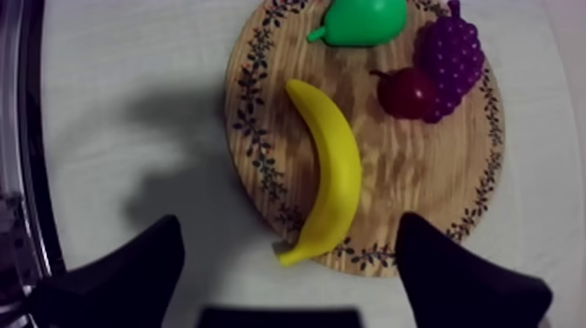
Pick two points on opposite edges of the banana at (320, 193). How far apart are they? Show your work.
Actual size ≈ 12.4 cm
Opposite edges: (317, 255), (325, 94)
Size in pixels = √((325 − 317)² + (255 − 94)²) = 161 px
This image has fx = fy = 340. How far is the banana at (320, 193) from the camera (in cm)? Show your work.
Distance from the camera = focal length × actual size / size in pixels = 340 × 12.4 / 161 = 26.2 cm
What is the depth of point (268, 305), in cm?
27.2
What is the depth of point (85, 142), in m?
0.236
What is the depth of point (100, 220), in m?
0.237
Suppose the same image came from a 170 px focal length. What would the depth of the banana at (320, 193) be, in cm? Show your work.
Distance from the camera = focal length × actual size / size in pixels = 170 × 12.4 / 161 = 13.1 cm
